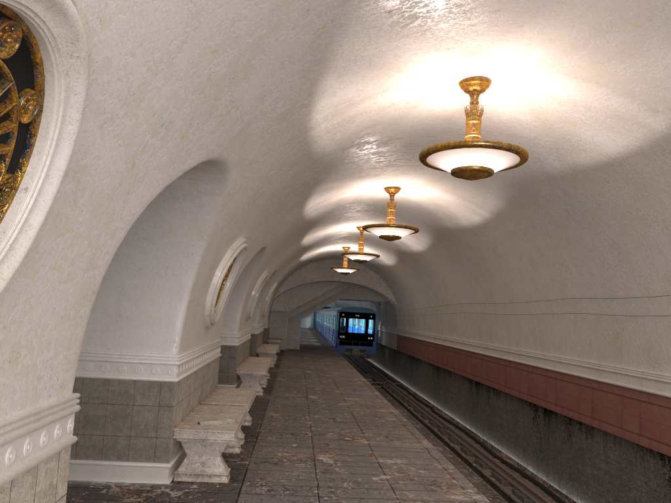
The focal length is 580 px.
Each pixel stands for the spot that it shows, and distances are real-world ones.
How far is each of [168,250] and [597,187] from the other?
16.1 ft

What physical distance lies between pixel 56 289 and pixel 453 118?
16.6 ft

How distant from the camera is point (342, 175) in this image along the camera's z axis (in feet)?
28.5

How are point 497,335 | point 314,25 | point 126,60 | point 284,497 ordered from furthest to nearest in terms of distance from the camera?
point 497,335, point 284,497, point 314,25, point 126,60

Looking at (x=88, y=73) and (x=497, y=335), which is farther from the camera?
(x=497, y=335)

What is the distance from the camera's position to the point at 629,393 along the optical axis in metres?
7.66

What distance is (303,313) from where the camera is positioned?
2676 centimetres

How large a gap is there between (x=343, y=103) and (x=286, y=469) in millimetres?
3947

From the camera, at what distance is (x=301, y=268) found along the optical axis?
80.0 feet

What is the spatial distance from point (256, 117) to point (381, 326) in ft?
85.9

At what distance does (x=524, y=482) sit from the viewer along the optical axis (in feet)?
30.7

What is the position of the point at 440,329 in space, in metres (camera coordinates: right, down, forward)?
(3.21, 2.37, 17.71)

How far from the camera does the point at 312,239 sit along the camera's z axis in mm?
15570

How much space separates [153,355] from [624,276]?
5.81 meters

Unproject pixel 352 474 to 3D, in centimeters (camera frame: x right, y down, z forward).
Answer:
(18, 243, 632)

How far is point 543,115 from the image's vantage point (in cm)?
604

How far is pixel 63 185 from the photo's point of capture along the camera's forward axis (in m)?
2.35

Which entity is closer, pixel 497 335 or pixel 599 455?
pixel 599 455

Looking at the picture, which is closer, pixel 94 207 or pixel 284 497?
pixel 94 207

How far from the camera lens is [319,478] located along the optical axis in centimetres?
610

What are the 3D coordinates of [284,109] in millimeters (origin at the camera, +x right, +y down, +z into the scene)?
(-402, -1129, 4604)

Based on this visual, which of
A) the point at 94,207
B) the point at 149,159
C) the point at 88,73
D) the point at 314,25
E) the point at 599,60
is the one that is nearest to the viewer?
the point at 88,73

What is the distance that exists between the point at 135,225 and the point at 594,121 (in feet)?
15.0
